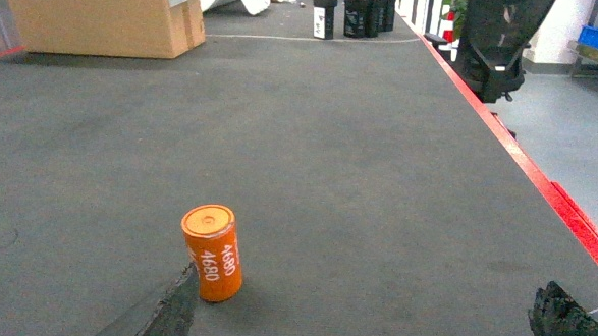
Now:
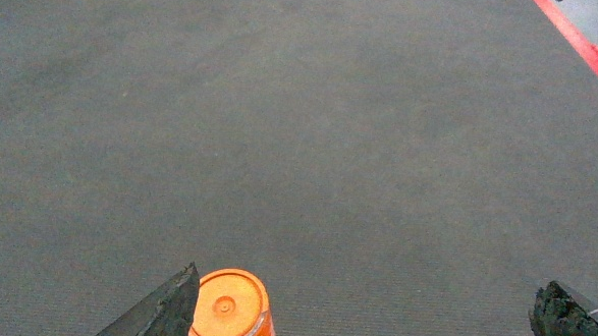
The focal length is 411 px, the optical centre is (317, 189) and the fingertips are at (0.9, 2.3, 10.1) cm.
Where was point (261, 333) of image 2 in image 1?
[229, 235]
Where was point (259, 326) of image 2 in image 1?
[227, 229]
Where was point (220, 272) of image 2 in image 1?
[205, 206]
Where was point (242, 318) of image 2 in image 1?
[218, 224]
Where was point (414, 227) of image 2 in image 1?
[343, 215]
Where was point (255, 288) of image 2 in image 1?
[226, 212]
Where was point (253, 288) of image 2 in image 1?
[225, 212]
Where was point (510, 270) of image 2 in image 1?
[407, 238]
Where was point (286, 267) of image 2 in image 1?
[252, 236]
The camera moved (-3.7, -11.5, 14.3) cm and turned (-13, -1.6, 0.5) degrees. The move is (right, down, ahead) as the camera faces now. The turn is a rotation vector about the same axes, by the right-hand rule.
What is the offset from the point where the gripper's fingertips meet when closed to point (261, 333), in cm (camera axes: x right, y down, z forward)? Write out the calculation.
Match in image 1: (229, 235)
Lens distortion: small
Corrected for the turn = (229, 235) rotated by (13, 1.6, -0.5) degrees = (241, 142)
Disparity in y = 142 - 333 = -191 px
Pixels from centre = 142 - 189 = -47 px
Depth = (focal length · move down - pixels from centre · move ahead) / disparity = (411 · (-11.5) - (-47) · 14.3) / (-191) = (-4726.5 - (-672.1)) / (-191) = -4054.4 / (-191) = 21.2 cm
Right of the camera = (x - centre x) · depth / focal length = (261 - 317) · 21.2 / 411 = -2.9 cm
Down from the camera = (y - centre y) · depth / focal length = (333 - 189) · 21.2 / 411 = 7.4 cm
Offset = (right, down, depth) - fingertips = (-2.9, 7.4, 21.2) - (0.9, 2.3, 10.1) = (-3.8, 5.1, 11.1) cm
Between the fingers? no
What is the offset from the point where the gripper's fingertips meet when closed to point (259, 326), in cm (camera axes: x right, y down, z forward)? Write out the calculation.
Match in image 1: (227, 229)
Lens distortion: small
Corrected for the turn = (227, 229) rotated by (13, 1.6, -0.5) degrees = (239, 136)
Disparity in y = 136 - 326 = -190 px
Pixels from centre = 136 - 189 = -53 px
Depth = (focal length · move down - pixels from centre · move ahead) / disparity = (411 · (-11.5) - (-53) · 14.3) / (-190) = (-4726.5 - (-757.9)) / (-190) = -3968.6 / (-190) = 20.9 cm
Right of the camera = (x - centre x) · depth / focal length = (259 - 317) · 20.9 / 411 = -2.9 cm
Down from the camera = (y - centre y) · depth / focal length = (326 - 189) · 20.9 / 411 = 7.0 cm
Offset = (right, down, depth) - fingertips = (-2.9, 7.0, 20.9) - (0.9, 2.3, 10.1) = (-3.8, 4.7, 10.8) cm
Between the fingers? no
